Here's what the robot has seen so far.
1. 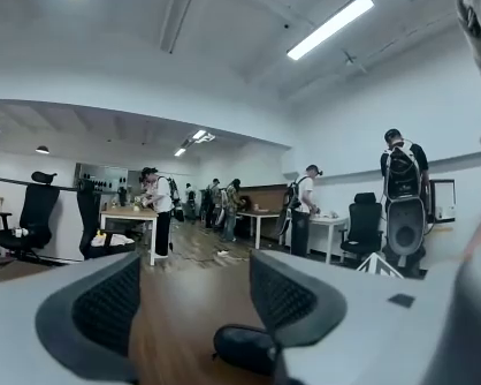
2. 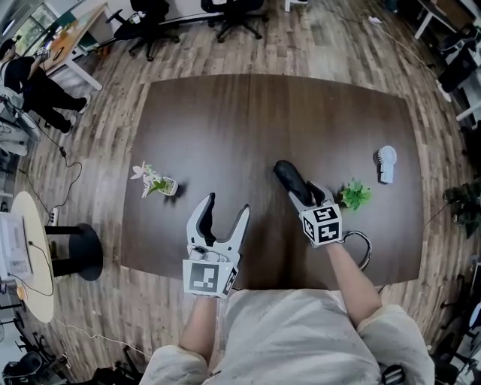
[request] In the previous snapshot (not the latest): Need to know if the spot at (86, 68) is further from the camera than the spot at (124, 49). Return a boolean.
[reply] false
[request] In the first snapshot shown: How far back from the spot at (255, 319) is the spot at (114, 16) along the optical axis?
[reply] 3.0 ft
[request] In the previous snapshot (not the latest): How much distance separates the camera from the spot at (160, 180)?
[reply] 8.4 ft
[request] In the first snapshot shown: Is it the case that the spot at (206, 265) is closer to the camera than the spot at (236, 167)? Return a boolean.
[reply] true
